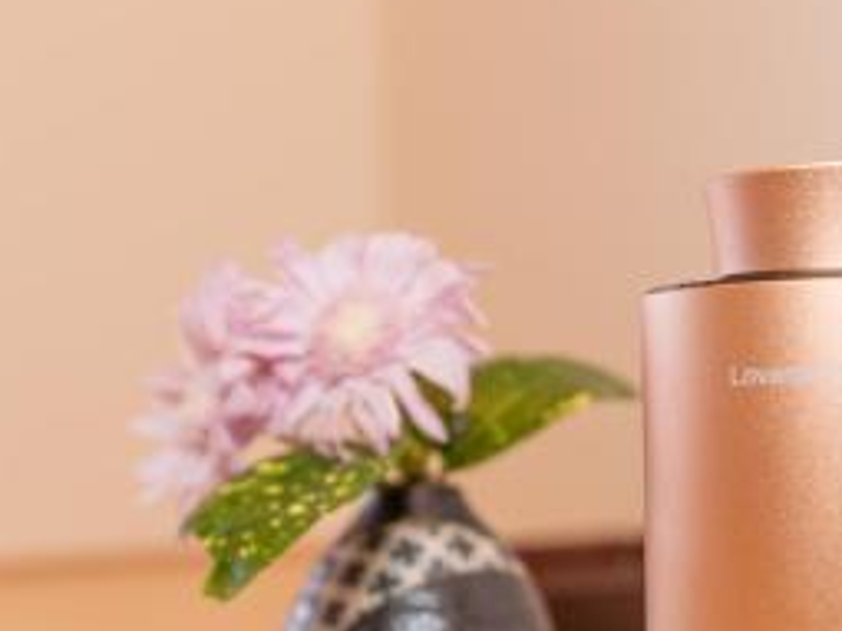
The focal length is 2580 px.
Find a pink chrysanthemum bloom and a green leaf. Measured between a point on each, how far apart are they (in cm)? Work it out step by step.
Pink chrysanthemum bloom: pixel (216, 388), depth ≈ 66.2 cm
Green leaf: pixel (272, 513), depth ≈ 64.1 cm
Offset across the image ≈ 3.6 cm
Depth offset = 66.2 - 64.1 = 2.1 cm
Total distance = sqrt(offset across the image^2 + depth offset^2) = sqrt(3.6^2 + 2.1^2) = 4.2 cm
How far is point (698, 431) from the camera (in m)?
0.540
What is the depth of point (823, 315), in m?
0.521
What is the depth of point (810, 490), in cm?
52.6
